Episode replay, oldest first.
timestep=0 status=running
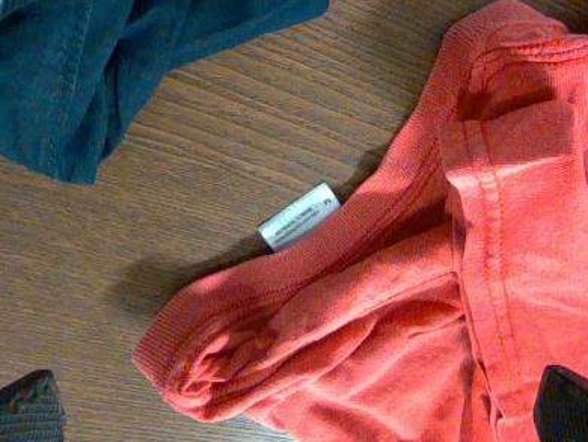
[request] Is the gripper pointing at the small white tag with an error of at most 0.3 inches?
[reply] no
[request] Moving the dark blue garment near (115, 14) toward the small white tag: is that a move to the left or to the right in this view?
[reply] right
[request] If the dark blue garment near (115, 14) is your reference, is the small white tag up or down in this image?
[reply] down
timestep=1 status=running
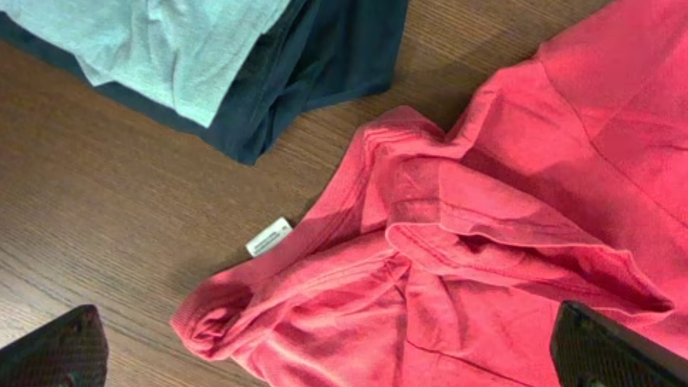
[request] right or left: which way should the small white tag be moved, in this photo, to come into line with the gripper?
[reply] right
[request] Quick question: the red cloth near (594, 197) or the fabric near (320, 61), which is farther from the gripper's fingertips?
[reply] the red cloth
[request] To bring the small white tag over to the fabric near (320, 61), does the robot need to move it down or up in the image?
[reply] up
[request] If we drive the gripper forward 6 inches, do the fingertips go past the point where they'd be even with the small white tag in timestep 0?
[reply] yes
